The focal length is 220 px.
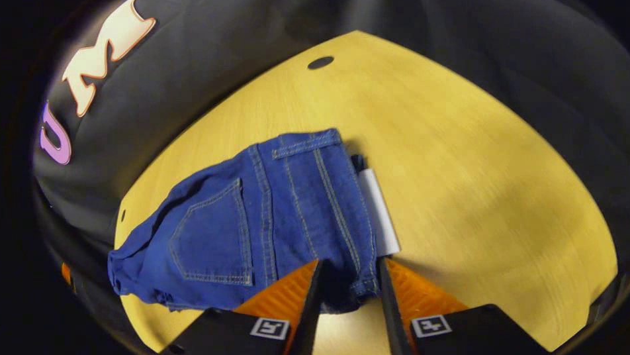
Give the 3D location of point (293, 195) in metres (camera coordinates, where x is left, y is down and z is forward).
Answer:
(0.019, 0.017, 0.182)

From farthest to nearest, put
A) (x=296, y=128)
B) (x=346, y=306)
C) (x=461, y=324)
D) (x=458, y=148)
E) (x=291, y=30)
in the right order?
(x=291, y=30) > (x=296, y=128) > (x=458, y=148) > (x=346, y=306) > (x=461, y=324)

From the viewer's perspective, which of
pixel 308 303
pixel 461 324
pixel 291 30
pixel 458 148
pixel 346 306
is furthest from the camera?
pixel 291 30

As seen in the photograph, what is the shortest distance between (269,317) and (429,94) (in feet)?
0.957

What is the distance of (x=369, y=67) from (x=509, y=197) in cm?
30.7

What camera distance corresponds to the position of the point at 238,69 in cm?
45.5

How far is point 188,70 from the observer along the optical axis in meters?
0.397

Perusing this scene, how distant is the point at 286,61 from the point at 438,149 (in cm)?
46.9

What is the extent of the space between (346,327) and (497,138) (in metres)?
0.240

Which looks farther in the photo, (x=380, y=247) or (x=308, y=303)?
(x=380, y=247)

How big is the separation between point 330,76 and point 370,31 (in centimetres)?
33.3

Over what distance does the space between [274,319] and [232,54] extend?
56.3cm

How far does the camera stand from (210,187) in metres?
0.239

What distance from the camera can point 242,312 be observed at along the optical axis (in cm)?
7.6

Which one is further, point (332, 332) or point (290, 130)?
point (290, 130)

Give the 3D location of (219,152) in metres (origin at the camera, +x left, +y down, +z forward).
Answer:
(0.176, -0.051, 0.362)

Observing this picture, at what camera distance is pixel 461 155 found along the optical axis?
163 mm

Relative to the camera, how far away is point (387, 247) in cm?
14.8

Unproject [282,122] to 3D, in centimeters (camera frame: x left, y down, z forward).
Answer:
(5.1, -9.5, 31.7)

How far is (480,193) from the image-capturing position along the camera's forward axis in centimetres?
13.7

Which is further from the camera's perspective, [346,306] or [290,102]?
[290,102]

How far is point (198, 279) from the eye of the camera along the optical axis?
0.176 metres

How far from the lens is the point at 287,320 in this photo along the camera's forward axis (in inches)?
2.64
